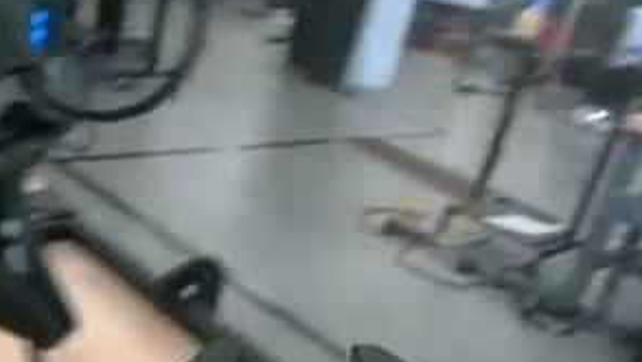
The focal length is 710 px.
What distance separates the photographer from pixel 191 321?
0.56m

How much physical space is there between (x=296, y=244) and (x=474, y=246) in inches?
36.43

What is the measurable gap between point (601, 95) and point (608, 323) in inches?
36.94

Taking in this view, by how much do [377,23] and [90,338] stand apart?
4.42m

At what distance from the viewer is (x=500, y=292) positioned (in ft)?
10.09

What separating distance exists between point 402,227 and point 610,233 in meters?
0.90

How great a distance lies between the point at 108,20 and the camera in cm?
434.6

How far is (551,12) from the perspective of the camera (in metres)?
3.23

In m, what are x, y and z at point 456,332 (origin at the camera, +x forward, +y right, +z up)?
(2.628, 0.485, -0.553)

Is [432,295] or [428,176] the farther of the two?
[428,176]

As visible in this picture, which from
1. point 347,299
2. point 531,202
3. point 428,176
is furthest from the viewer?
point 428,176

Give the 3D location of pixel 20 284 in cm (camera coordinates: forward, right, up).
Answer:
(25.9, -11.6, -3.9)

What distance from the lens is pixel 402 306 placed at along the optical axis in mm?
2723

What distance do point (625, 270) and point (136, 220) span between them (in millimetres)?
1982

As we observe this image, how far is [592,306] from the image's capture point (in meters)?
3.05

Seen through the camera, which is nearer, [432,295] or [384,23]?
[432,295]

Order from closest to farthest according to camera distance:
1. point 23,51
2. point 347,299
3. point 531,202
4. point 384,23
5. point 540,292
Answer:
point 23,51, point 347,299, point 540,292, point 531,202, point 384,23

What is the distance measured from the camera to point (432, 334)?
2564 millimetres

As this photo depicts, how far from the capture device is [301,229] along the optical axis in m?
3.17

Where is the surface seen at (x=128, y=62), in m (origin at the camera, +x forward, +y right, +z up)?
(4.378, -1.208, 0.736)

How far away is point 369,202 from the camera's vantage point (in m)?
3.70

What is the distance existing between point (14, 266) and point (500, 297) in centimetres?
293.2

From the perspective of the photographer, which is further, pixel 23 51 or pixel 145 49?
pixel 145 49
